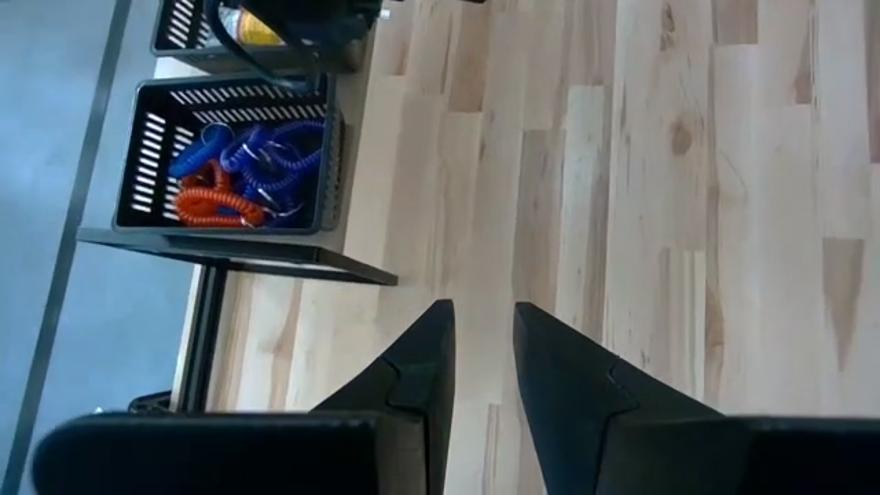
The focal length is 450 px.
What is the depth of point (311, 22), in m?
0.222
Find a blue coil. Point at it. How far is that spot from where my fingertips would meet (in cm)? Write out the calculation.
Where the fingertips would meet: pixel (484, 329), depth ≈ 11.0 cm
Blue coil: pixel (217, 135), depth ≈ 33.4 cm
Forward = object depth - fingertip depth = 33.4 - 11.0 = 22.4 cm
Right of the fingertips ≈ -18.0 cm
Down from the fingertips ≈ -10.7 cm
Straight-line distance = √(forward² + right² + down²) = √(22.4² + (-18.0)² + (-10.7)²) = 30.7 cm
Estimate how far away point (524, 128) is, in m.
0.464
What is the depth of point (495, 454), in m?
0.418
